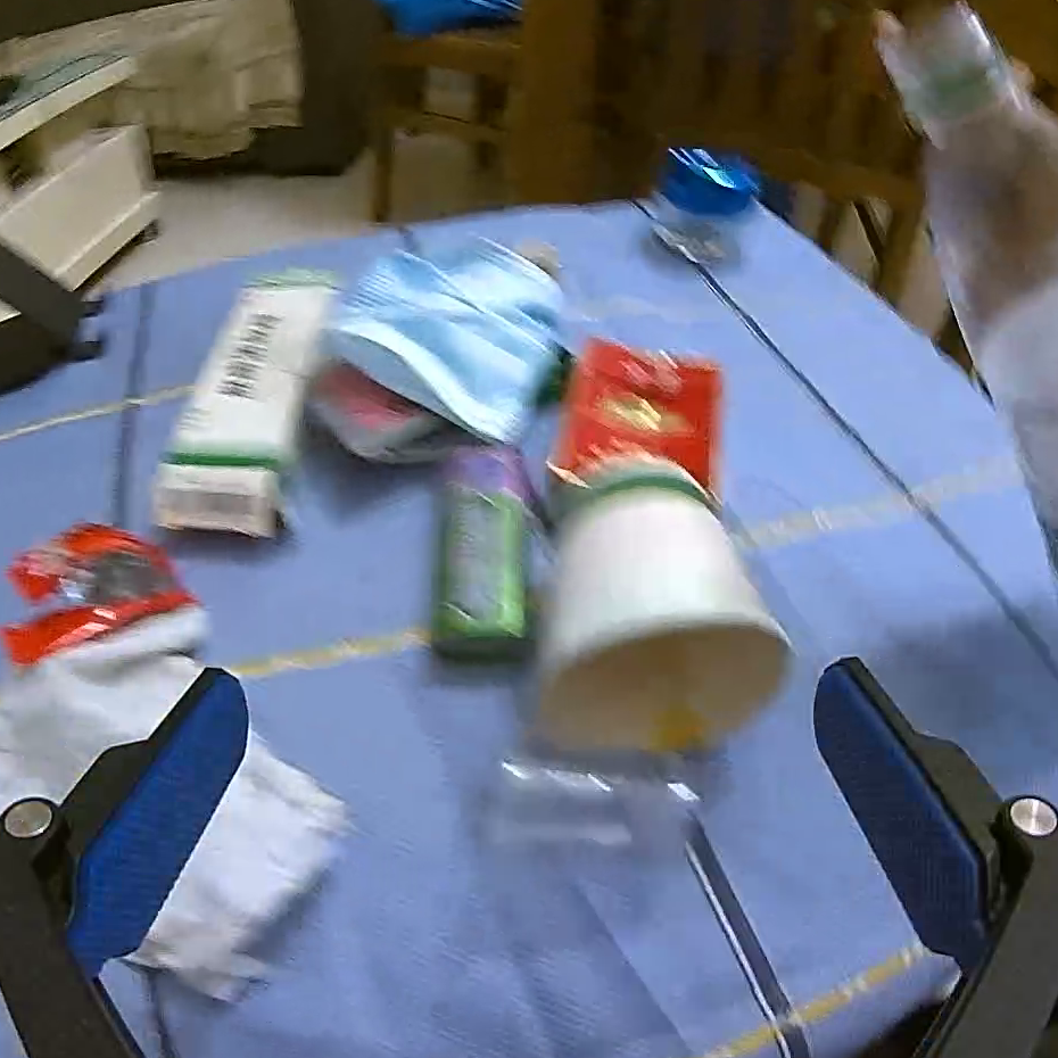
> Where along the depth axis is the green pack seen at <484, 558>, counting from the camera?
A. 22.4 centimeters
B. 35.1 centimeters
A
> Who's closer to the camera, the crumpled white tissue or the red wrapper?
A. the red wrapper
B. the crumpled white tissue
B
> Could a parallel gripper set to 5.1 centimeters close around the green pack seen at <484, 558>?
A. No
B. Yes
B
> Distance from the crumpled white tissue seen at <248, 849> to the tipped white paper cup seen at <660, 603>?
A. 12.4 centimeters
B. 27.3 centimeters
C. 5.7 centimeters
A
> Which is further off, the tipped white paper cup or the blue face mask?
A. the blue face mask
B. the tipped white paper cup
A
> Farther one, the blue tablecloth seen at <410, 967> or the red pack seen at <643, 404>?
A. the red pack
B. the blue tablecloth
A
